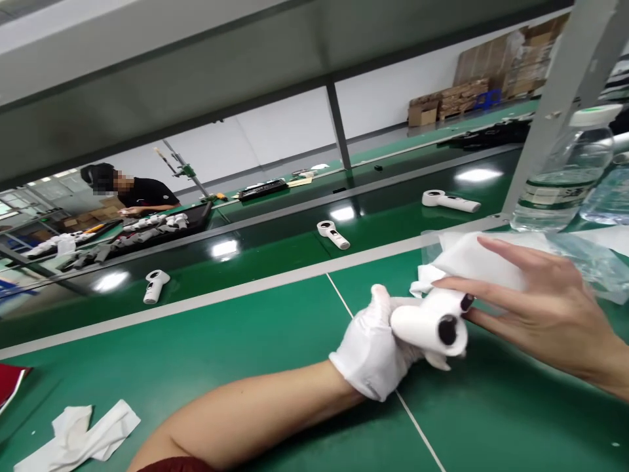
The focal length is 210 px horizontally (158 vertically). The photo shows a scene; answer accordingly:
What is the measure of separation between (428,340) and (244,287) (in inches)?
12.53

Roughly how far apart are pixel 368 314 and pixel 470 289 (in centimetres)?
9.5

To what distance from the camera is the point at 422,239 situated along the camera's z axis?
452 millimetres

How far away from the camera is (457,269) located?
0.219 m

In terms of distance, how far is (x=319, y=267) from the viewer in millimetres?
426

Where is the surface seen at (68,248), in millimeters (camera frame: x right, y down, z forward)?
(-1515, 102, 1041)

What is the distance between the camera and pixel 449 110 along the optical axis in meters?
5.653

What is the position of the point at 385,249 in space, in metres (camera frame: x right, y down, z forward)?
(0.138, 0.035, 0.443)

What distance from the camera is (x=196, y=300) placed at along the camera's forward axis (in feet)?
1.261

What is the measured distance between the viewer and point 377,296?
230 mm

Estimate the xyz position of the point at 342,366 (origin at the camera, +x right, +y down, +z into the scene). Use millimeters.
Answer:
(23, 150, 184)

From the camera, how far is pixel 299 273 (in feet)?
1.371

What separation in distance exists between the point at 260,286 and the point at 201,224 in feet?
2.139

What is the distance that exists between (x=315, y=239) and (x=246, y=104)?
79.1cm

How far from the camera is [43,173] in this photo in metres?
0.677

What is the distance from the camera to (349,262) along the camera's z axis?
429mm

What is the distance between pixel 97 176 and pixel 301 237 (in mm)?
1488
